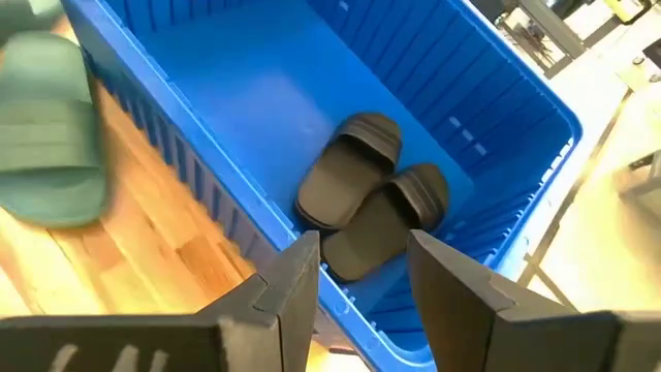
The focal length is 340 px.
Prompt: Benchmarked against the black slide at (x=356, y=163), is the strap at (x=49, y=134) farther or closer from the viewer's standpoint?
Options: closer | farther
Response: closer

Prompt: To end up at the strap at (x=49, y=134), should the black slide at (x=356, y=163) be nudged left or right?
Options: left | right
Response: left

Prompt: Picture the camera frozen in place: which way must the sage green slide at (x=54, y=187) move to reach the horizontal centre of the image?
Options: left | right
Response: right

